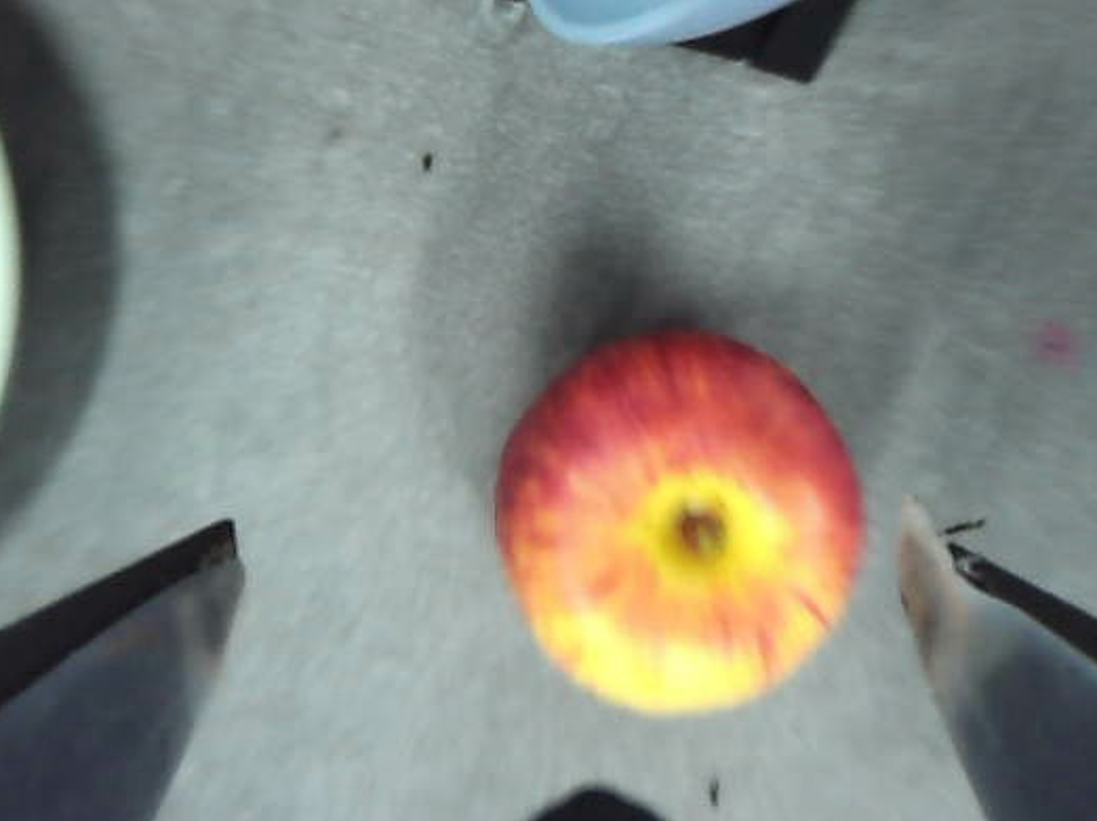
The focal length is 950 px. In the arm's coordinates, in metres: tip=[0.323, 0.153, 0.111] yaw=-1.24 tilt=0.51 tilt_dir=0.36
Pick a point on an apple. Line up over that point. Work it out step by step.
Apple: at (679, 514)
Going straight down, the gripper lands at: (582, 538)
Offset right in the image ≈ 0.017 m
Offset up in the image ≈ 0.004 m
Image right, in the arm's axes = (cos(yaw), sin(yaw)) = (cos(-1.24), sin(-1.24)) = (0.325, -0.946)
Image up, in the arm's axes = (-sin(yaw), cos(yaw)) = (0.946, 0.325)
Move = offset right × image right + offset up × image up = 0.017 × (0.325, -0.946) + 0.004 × (0.946, 0.325) = (0.009, -0.015) m
Goal = tip + move = (0.323, 0.153) + (0.009, -0.015) = (0.332, 0.138) m
Distance to move = √(0.009² + (-0.015)²) = 0.017 m
Lined up before the move (within 0.02 m)? 0.017 < 0.02, so yes
